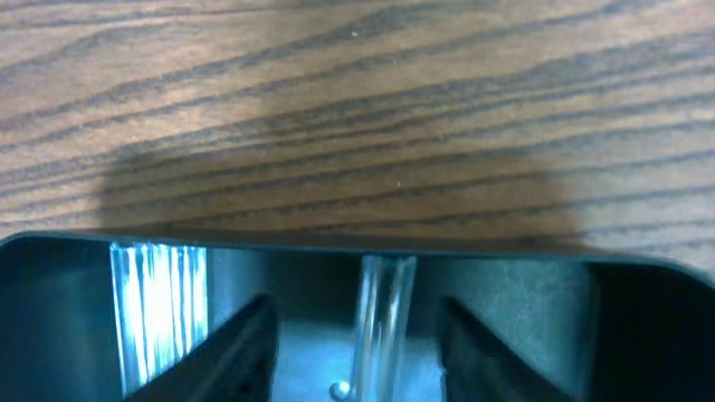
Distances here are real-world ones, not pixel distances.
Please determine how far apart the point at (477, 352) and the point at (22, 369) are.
It comes to 130 millimeters.
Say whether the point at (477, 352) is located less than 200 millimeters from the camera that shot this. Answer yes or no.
Yes.
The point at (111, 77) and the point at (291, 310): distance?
The distance is about 109 millimeters.
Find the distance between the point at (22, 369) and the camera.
108 millimeters.
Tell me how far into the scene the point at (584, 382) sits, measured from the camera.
About 118 millimeters from the camera.
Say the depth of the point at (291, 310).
Roughly 132 millimeters.
